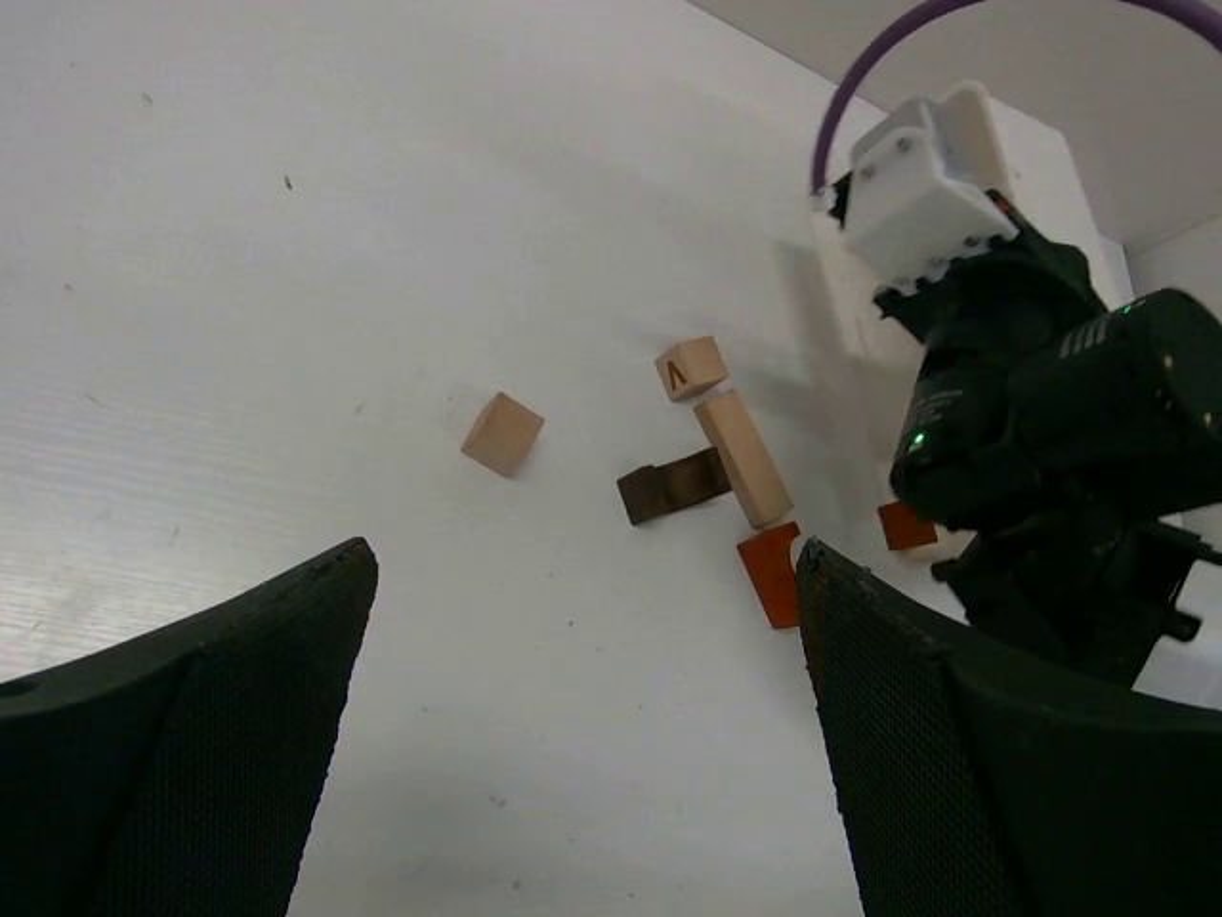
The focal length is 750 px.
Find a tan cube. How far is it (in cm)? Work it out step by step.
Location: (690, 367)
Edges: (663, 379), (719, 356)
Span in pixels = sqrt((719 - 663)^2 + (379 - 356)^2) = 61 px
Actual span ≈ 3.9 cm
Distance = focal length * actual span / span in pixels = 750 * 3.9 / 61 = 48.0 cm
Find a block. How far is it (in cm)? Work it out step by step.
Location: (728, 425)
Edges: (714, 397), (776, 520)
Span in pixels = sqrt((776 - 714)^2 + (520 - 397)^2) = 138 px
Actual span ≈ 8.9 cm
Distance = focal length * actual span / span in pixels = 750 * 8.9 / 138 = 48.4 cm
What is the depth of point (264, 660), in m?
0.103
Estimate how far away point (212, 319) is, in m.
0.371
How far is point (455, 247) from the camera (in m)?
0.448
